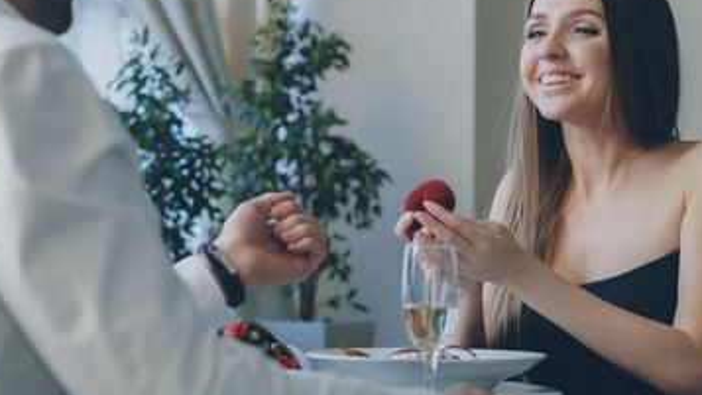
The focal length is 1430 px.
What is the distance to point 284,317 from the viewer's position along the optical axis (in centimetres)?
437

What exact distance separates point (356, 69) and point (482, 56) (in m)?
0.46

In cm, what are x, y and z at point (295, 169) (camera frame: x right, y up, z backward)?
(-16, 8, -421)

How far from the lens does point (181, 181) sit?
12.8 feet

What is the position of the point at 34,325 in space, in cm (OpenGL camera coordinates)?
(-23, -9, -106)

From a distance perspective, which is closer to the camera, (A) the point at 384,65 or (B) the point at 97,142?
(B) the point at 97,142

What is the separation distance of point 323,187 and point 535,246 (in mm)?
1639

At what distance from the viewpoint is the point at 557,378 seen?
228cm

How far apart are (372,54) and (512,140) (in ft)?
6.46

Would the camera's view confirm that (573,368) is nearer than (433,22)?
Yes

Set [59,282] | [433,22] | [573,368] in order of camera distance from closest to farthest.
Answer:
[59,282] → [573,368] → [433,22]

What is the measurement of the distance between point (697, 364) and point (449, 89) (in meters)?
2.40

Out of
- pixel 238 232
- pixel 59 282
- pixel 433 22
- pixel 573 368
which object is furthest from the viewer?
pixel 433 22

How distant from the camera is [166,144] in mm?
3944

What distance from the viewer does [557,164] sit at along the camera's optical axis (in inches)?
102

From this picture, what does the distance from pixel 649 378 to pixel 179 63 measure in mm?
2485

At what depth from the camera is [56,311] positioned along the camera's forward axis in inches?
41.4

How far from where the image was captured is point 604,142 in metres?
2.48

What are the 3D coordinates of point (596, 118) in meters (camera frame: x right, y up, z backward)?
(0.42, 0.13, -2.44)

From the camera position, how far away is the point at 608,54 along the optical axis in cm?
238

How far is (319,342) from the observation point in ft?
12.9

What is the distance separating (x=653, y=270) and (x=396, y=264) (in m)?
2.28

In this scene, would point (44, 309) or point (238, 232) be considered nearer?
point (44, 309)
